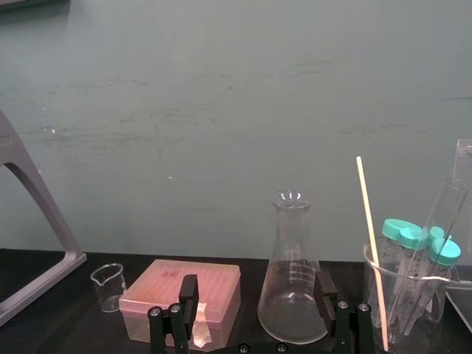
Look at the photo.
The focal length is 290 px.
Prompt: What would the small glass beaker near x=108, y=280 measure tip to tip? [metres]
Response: 0.060 m

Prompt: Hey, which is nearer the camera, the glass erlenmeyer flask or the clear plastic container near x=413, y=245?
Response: the clear plastic container

